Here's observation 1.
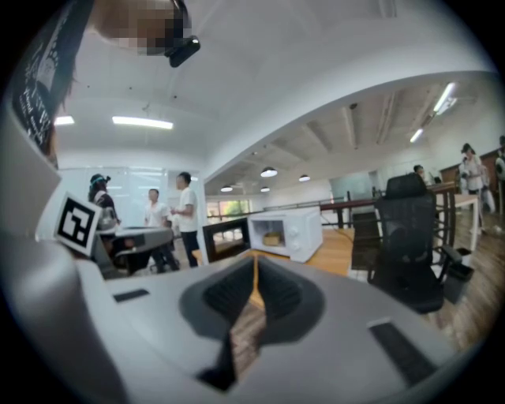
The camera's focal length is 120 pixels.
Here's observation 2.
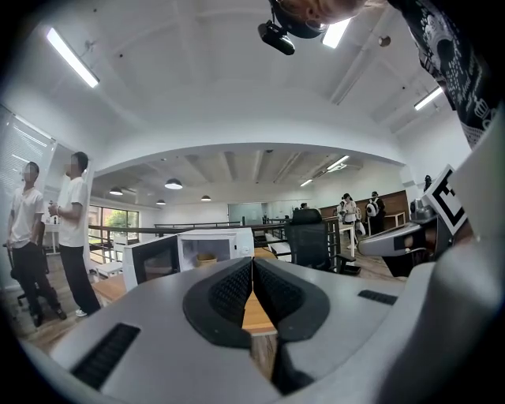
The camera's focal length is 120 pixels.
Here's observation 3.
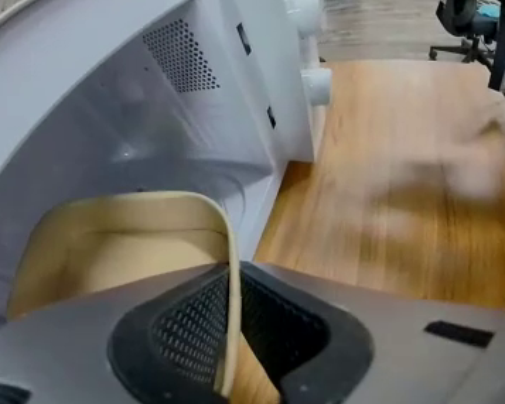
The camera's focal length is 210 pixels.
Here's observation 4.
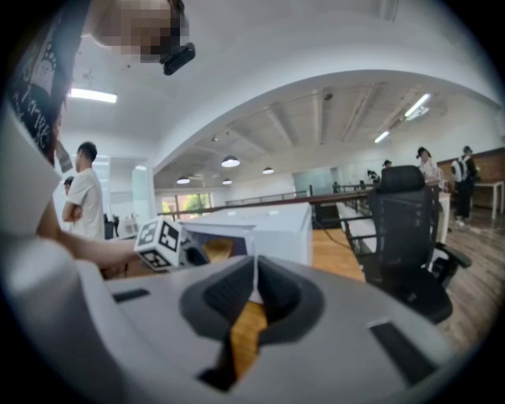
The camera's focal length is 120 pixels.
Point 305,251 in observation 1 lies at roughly 52 cm from the camera.
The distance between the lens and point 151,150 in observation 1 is 252 cm.
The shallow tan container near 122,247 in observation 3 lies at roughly 14 cm from the camera.
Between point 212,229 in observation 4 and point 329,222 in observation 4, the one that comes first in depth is point 212,229 in observation 4.
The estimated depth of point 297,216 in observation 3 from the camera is 24 cm.
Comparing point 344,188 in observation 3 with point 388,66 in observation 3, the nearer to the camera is point 344,188 in observation 3.
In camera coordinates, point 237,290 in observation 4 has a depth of 8 cm.
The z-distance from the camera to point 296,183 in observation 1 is 624 cm.
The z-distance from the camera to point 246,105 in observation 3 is 16 cm.
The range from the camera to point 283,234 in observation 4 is 19 cm.
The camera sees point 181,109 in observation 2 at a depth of 162 cm.
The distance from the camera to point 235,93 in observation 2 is 166 cm.
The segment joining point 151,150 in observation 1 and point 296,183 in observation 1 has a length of 632 cm.
